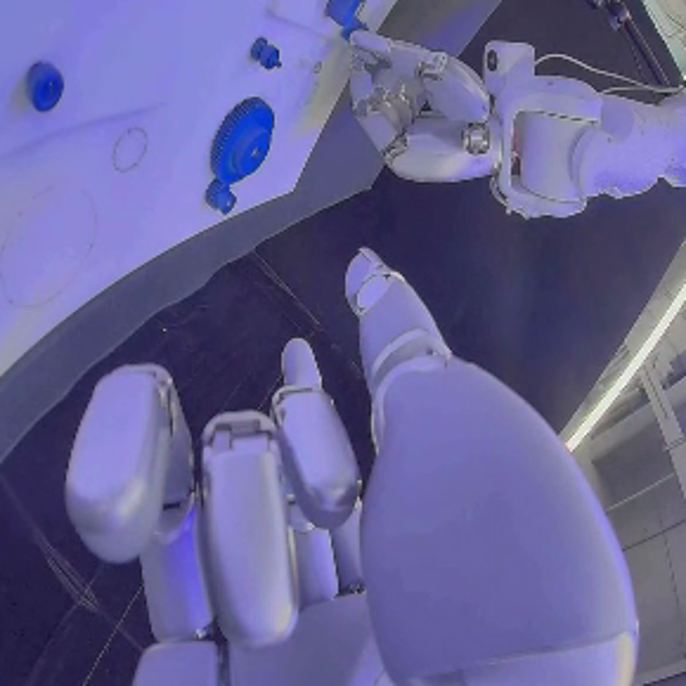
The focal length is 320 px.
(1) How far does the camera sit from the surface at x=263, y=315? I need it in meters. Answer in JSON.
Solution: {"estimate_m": 0.933}
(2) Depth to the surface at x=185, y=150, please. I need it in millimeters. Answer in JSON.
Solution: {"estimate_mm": 203}
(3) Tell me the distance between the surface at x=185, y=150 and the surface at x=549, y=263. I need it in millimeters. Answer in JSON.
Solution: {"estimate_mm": 1172}
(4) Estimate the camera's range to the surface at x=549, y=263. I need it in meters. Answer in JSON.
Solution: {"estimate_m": 0.998}
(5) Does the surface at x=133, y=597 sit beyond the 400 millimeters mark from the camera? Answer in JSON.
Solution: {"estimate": true}
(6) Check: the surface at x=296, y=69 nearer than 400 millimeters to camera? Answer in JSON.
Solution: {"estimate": true}
